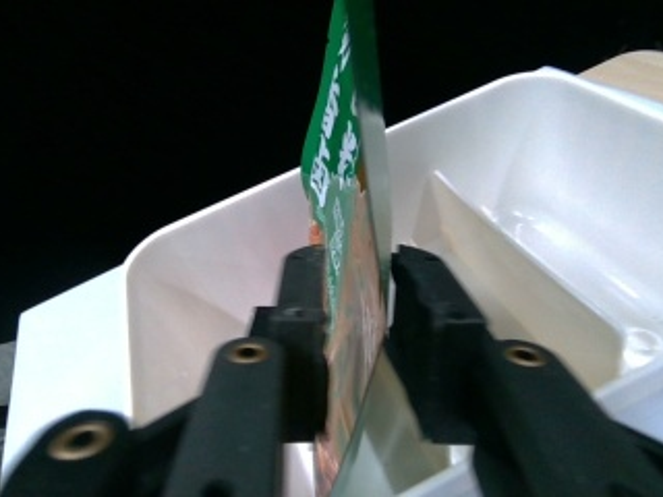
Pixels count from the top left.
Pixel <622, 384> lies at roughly 16 centimetres from the camera.
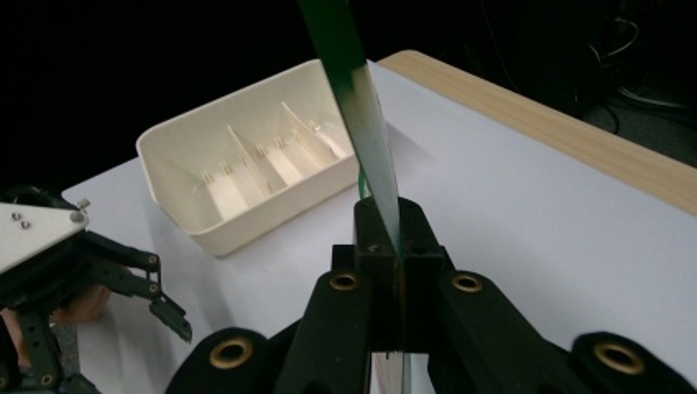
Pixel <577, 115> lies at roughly 153 centimetres from the camera.
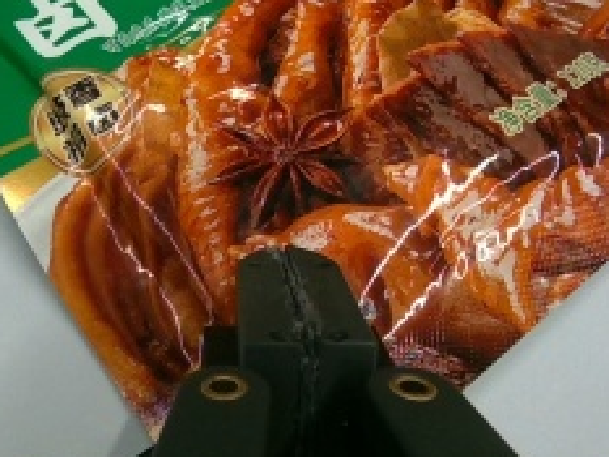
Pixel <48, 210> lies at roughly 11 centimetres from the camera.
